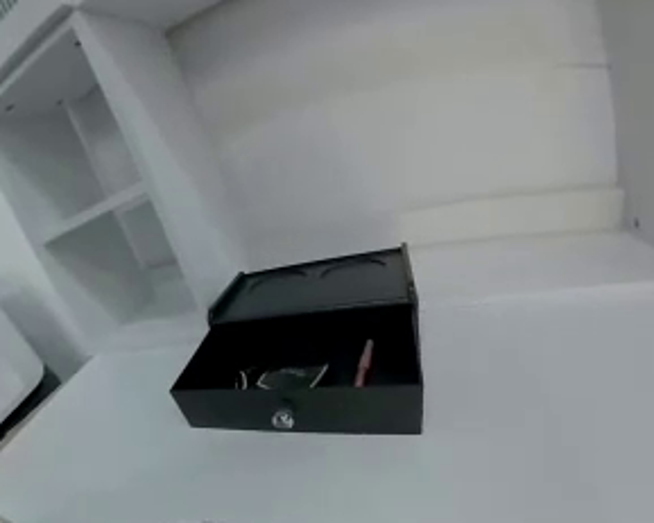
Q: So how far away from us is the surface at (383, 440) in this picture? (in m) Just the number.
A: 0.277
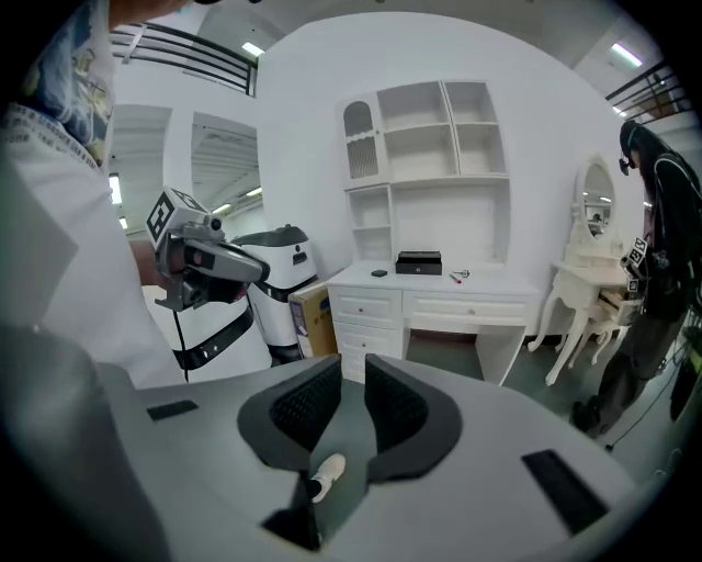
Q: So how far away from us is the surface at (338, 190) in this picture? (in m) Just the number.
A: 1.272
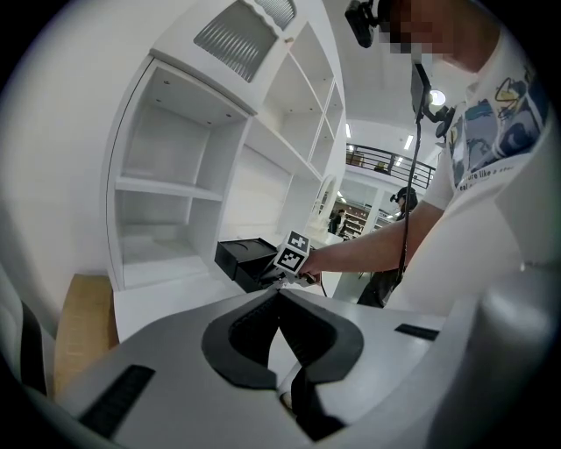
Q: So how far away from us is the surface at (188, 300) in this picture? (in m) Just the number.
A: 0.273
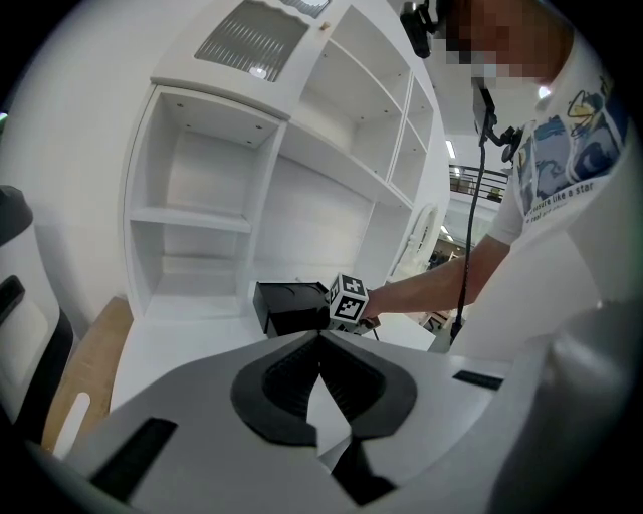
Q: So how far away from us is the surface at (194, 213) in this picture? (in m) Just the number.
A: 0.292
